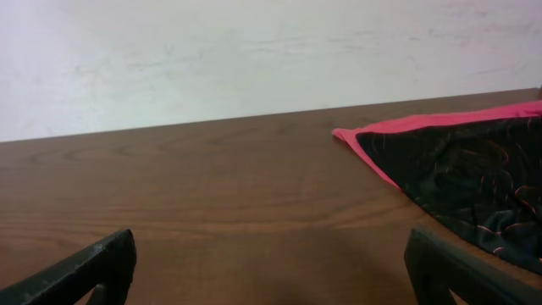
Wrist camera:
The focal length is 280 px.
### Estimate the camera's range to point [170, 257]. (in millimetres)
Approximately 309 mm.

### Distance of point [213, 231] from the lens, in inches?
I'd estimate 13.2 in.

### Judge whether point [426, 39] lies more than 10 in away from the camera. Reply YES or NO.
YES

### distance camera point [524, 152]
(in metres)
About 0.384 m from the camera.

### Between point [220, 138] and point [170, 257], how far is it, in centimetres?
My estimate is 27.5 cm.

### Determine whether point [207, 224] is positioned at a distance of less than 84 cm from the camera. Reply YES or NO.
YES

